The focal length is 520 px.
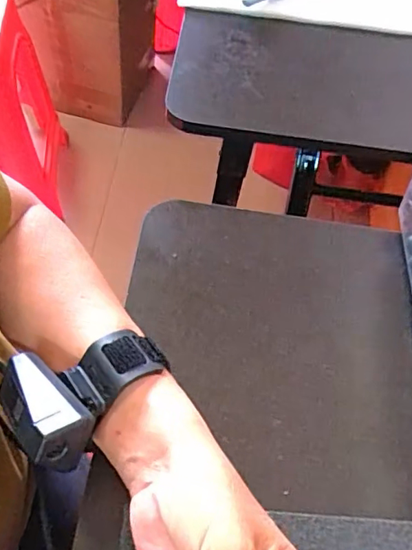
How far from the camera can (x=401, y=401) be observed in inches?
15.10

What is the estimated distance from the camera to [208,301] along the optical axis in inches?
15.85

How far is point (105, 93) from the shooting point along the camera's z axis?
1405mm

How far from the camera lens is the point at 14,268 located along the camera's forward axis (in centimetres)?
33.1

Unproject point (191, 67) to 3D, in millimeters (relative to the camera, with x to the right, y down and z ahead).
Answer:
(-15, -213, 532)

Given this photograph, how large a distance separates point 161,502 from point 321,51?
1.650 feet

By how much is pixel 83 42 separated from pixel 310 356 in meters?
1.144

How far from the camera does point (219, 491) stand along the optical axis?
0.250m

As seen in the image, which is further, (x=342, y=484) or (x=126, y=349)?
(x=342, y=484)

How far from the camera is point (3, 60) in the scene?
1.104 meters

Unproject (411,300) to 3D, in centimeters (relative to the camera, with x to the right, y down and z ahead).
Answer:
(16.1, 2.0, 42.6)

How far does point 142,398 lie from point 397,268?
0.831ft

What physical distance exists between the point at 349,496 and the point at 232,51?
0.437 meters

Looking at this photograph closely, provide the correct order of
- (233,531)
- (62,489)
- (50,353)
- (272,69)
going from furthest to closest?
(272,69) → (62,489) → (50,353) → (233,531)

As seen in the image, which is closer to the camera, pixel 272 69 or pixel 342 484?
pixel 342 484

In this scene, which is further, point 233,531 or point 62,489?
point 62,489

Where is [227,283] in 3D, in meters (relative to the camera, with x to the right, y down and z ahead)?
(0.016, 0.007, 0.414)

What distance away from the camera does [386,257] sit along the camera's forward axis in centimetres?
44.2

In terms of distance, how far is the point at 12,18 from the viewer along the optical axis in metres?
1.040

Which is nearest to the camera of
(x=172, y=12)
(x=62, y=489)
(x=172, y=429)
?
(x=172, y=429)

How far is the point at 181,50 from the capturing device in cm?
54.2

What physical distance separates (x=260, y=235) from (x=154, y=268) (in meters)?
0.093

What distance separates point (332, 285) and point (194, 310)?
0.376 feet
